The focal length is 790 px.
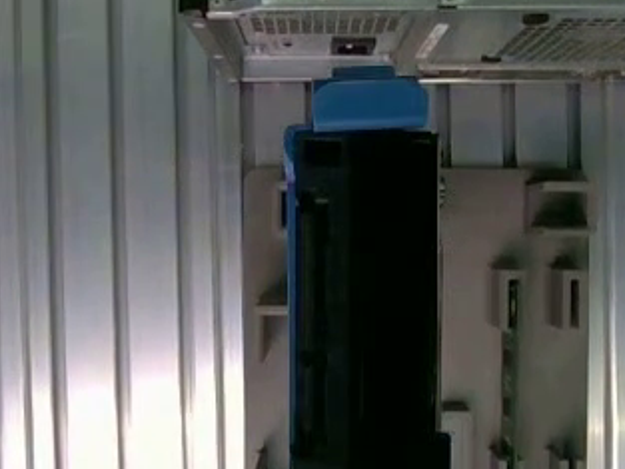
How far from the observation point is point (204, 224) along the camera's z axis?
1.577 ft

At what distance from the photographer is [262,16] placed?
32.4cm

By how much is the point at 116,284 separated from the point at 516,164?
254 millimetres

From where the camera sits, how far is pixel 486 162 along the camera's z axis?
0.479 meters

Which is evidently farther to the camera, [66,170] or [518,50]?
[66,170]

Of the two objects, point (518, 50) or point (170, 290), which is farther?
point (170, 290)

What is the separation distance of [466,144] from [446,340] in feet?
0.389

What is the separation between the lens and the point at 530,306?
0.472 m

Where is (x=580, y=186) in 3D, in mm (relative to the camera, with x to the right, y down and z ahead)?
(149, -27, 439)

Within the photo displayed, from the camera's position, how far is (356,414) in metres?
0.125

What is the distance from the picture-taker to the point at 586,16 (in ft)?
1.056

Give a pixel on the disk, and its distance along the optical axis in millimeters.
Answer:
(364,342), 125 millimeters

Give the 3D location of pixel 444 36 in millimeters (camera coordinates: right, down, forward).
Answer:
(59, -89, 356)

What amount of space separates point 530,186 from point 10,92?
0.316 m

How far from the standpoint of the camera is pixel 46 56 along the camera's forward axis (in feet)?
1.568

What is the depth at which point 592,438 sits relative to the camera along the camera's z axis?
48.4cm

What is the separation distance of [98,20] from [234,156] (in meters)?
0.117
